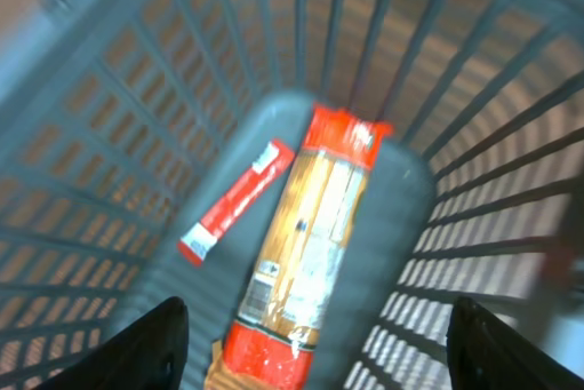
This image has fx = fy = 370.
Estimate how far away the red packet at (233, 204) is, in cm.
39.8
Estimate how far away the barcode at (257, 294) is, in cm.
35.2
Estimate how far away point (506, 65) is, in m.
0.253
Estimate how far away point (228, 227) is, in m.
0.397
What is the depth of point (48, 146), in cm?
21.1
